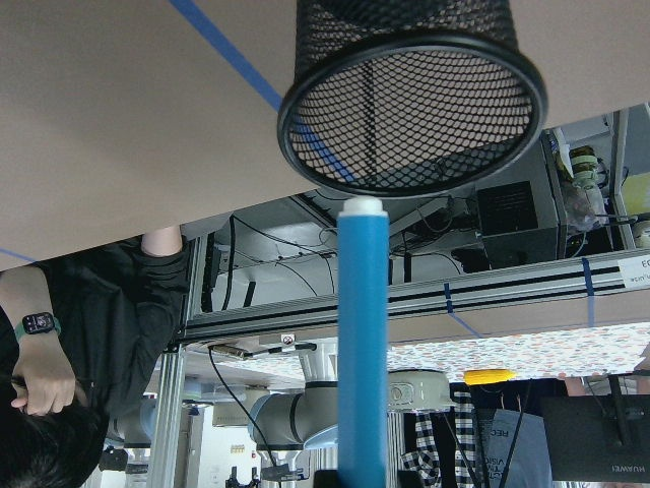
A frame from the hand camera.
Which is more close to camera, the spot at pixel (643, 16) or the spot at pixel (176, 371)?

The spot at pixel (643, 16).

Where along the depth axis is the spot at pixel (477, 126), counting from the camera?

0.217 meters.

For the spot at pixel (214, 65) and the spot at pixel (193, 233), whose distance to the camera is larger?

The spot at pixel (193, 233).

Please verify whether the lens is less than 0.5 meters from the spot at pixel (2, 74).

Yes.

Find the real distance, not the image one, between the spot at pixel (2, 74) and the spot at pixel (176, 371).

0.945 meters.

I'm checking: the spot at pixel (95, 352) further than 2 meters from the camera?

No.

